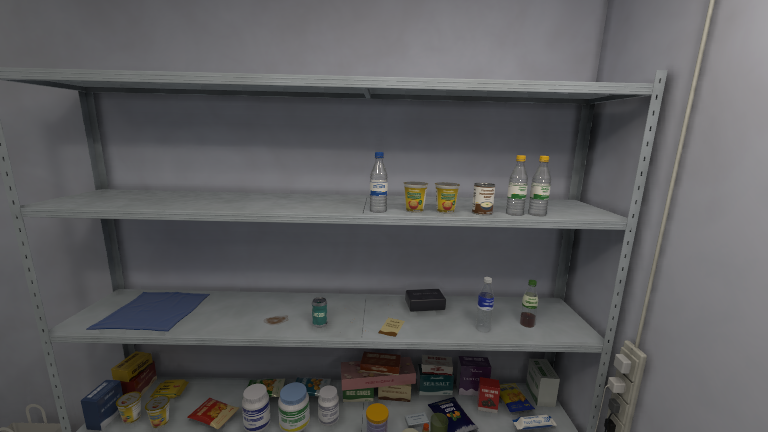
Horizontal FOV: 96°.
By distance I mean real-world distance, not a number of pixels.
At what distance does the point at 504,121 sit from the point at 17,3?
83.69 inches

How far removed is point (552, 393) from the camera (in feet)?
5.498

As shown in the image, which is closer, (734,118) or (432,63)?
(734,118)

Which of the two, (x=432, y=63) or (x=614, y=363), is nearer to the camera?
(x=614, y=363)

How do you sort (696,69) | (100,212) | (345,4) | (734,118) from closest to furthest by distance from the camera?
(734,118)
(696,69)
(100,212)
(345,4)

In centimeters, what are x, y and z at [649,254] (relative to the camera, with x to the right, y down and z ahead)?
(91.8, 13.3, 119.8)

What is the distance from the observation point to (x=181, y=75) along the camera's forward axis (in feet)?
3.657

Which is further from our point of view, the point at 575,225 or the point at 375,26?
the point at 375,26

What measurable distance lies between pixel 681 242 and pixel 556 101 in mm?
738

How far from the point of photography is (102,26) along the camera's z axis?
4.813 feet

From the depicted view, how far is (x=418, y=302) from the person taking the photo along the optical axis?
155.4cm

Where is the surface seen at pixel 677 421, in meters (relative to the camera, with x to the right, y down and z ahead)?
(0.908, 0.635, 1.072)

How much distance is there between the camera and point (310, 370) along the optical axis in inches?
73.32

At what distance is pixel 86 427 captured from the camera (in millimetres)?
1503

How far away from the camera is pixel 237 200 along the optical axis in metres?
1.422

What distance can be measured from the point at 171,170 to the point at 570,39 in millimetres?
1870

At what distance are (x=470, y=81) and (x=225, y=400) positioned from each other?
178.9 centimetres

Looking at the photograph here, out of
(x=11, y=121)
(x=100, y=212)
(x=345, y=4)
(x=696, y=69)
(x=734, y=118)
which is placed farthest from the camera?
(x=11, y=121)

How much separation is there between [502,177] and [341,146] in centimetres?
76.2

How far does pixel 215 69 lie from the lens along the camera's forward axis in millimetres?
1508

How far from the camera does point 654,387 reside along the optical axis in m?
1.164

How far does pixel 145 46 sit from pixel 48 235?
1.039m

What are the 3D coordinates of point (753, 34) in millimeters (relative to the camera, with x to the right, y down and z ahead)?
(933, -458, 875)
